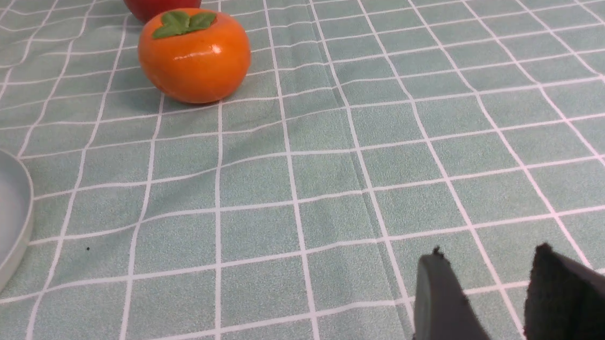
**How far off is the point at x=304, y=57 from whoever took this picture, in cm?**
42.4 centimetres from the camera.

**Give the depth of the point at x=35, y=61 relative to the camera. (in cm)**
I'd estimate 46.4 centimetres.

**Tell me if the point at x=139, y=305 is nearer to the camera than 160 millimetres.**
Nope

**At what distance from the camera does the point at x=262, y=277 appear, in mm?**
Approximately 256 millimetres.

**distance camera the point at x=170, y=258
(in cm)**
The camera is 27.1 centimetres from the point at x=170, y=258.

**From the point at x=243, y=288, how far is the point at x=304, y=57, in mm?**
About 237 millimetres apart.

